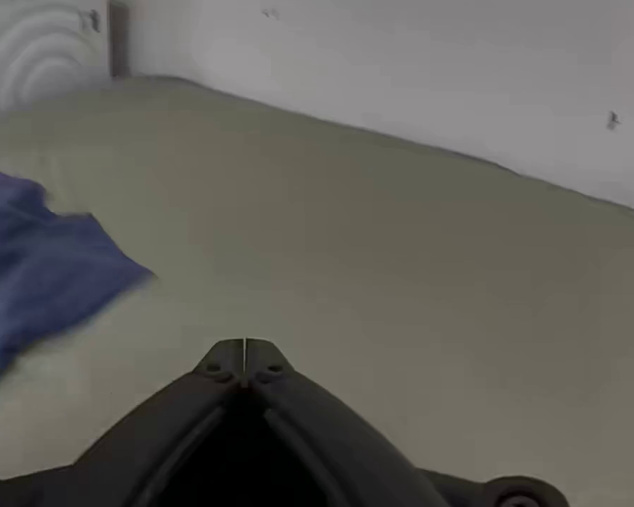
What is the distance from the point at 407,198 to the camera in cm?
72.1

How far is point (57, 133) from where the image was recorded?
0.728 m

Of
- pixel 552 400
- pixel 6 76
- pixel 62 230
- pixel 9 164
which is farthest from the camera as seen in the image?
pixel 6 76

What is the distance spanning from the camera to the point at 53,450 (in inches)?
10.43

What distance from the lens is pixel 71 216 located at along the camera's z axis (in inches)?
20.01

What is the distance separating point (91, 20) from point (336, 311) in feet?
4.059

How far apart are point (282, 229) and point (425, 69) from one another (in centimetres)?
63.5

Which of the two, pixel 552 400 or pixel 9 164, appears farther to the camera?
pixel 9 164

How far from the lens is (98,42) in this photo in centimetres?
108.5

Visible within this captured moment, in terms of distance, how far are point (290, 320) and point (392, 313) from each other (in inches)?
4.76

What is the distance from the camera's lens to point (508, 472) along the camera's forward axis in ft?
1.048

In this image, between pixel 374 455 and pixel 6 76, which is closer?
pixel 374 455

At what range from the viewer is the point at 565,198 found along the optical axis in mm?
830

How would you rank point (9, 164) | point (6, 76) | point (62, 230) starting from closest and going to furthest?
point (62, 230) < point (9, 164) < point (6, 76)

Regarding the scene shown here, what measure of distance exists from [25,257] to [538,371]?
630 millimetres

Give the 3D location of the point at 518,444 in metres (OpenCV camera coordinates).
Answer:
(0.197, 0.191, 0.344)

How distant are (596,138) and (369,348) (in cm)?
84.0

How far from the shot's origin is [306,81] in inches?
42.08

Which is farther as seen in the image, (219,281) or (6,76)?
(6,76)

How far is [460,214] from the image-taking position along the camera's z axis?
0.694 m

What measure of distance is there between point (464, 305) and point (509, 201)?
1.228ft

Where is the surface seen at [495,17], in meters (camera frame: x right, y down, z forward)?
(0.449, -0.526, 0.792)

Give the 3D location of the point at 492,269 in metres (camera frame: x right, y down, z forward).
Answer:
(0.258, 0.032, 0.568)
